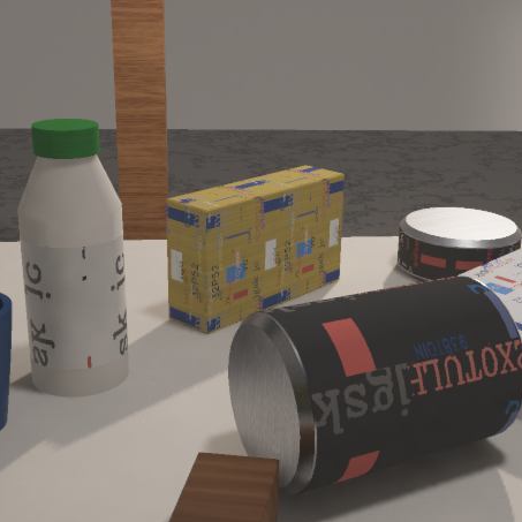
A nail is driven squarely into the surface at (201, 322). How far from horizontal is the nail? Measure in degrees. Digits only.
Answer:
0
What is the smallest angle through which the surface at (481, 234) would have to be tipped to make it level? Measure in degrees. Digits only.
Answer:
1
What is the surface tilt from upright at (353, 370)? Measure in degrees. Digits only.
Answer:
41
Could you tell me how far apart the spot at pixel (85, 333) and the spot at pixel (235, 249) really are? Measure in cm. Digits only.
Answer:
11
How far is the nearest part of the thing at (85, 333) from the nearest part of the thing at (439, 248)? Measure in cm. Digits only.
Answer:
22
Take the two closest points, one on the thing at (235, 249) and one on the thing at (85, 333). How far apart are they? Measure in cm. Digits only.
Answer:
5
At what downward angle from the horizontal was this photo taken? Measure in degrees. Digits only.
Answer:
20
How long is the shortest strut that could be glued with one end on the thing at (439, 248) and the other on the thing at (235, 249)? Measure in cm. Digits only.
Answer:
5
